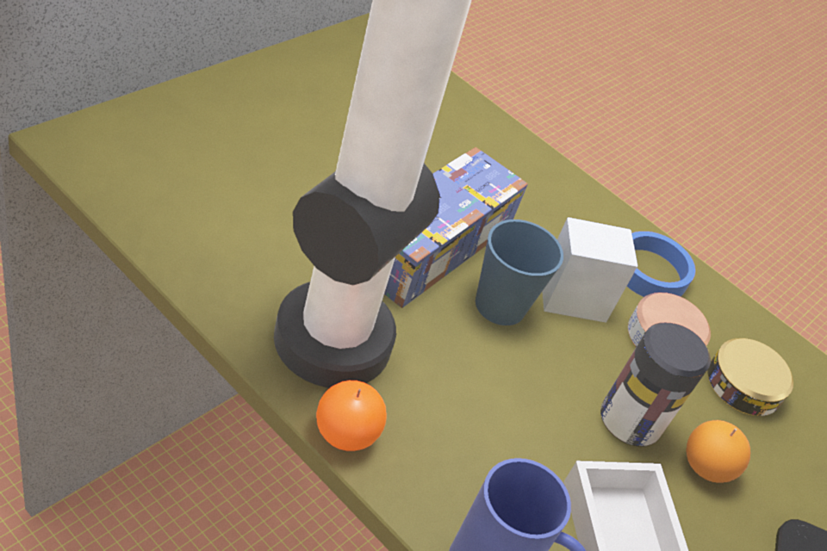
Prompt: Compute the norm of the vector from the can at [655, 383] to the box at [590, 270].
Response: approximately 167 millimetres

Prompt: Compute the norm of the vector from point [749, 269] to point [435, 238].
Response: approximately 1745 millimetres

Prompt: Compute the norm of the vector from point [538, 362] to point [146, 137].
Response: approximately 516 millimetres

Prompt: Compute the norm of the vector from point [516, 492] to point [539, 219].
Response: approximately 449 millimetres

